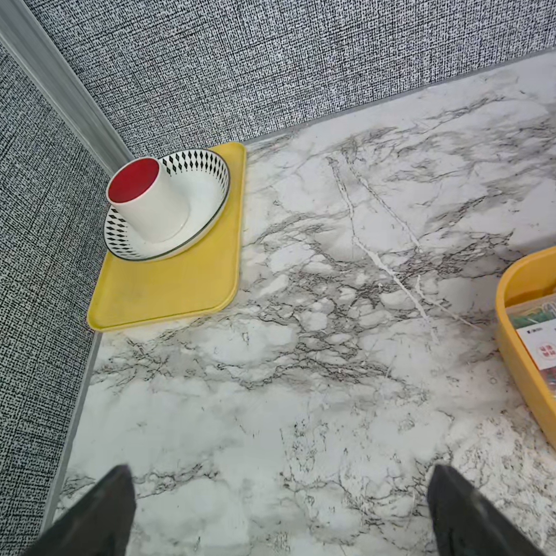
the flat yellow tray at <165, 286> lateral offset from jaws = 146 mm to the left
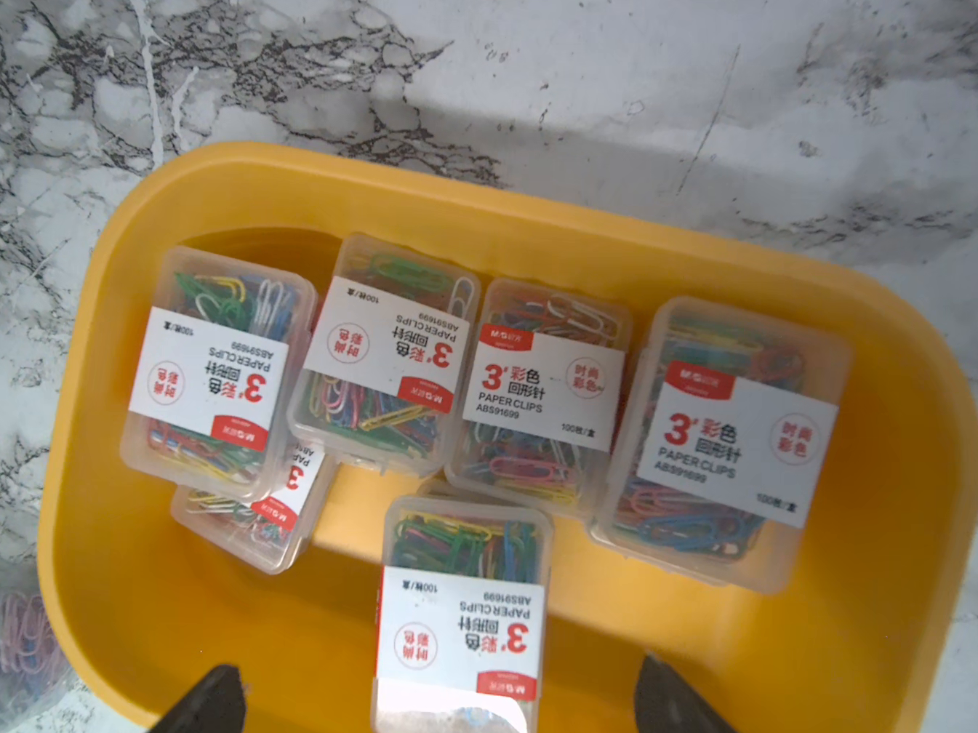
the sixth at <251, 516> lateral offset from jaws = 71 mm to the left
